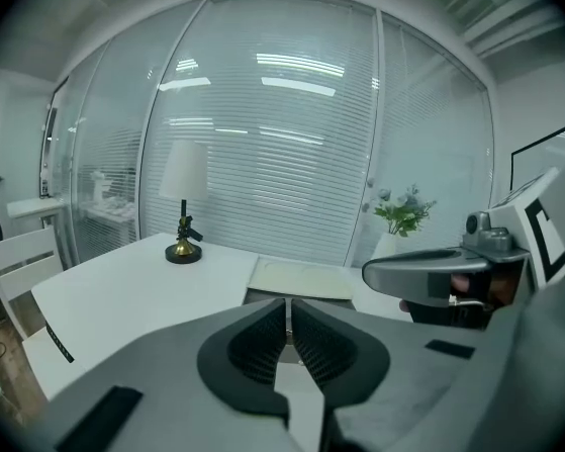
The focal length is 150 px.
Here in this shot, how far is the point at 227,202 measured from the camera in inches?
25.61

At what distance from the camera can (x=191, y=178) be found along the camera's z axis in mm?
420

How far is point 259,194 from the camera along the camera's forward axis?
638 mm

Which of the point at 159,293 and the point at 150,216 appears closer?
the point at 159,293

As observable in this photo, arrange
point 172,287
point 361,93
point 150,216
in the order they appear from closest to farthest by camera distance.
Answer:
1. point 172,287
2. point 361,93
3. point 150,216

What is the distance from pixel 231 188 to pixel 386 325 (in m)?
0.673

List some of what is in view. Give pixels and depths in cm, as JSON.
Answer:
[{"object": "container", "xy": [301, 277], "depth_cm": 38.0}]

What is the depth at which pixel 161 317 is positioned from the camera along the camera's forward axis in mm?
253

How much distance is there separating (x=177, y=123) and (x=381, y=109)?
37.64 inches

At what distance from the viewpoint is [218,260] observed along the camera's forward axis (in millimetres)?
549

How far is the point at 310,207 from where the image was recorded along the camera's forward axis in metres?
0.641

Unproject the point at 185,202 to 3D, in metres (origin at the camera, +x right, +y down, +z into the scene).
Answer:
(-0.329, -0.078, 0.470)

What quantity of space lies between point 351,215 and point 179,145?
695mm

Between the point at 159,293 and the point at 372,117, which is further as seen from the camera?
the point at 372,117

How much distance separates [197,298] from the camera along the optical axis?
1.115 feet

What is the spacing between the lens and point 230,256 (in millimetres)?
602

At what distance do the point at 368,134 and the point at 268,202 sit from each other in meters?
0.538

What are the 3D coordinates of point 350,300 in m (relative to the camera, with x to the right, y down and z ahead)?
(0.158, 0.178, 0.321)
